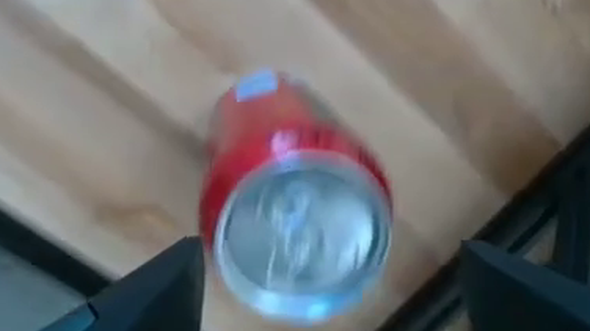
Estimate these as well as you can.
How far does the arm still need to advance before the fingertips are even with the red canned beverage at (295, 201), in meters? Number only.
0.043
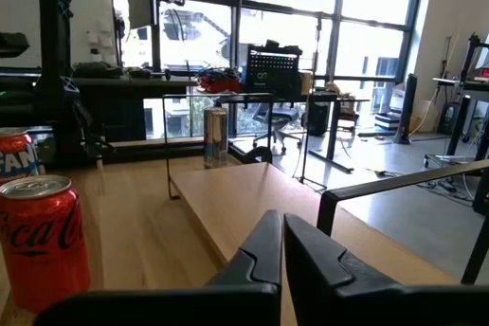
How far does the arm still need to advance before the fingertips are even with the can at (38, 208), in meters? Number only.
0.141
